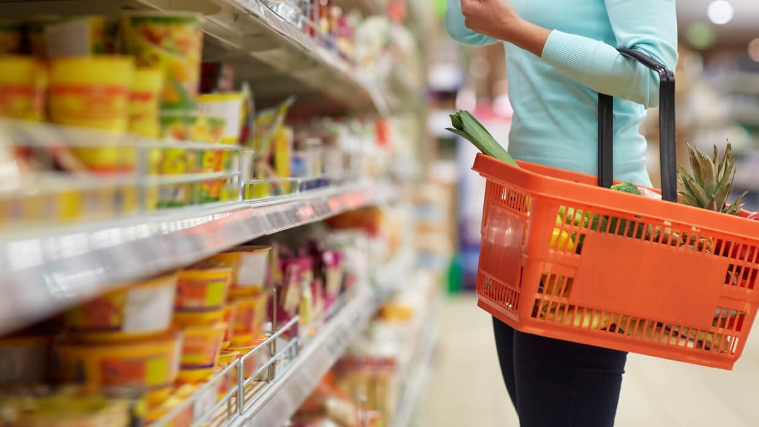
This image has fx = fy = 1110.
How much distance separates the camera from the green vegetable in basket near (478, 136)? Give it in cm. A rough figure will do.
~188 cm

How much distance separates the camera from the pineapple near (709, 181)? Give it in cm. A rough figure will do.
~184 cm

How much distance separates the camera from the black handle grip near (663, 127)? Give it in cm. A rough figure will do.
~182 cm

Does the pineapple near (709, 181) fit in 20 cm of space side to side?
yes

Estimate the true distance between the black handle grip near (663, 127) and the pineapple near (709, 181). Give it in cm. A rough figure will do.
~12 cm

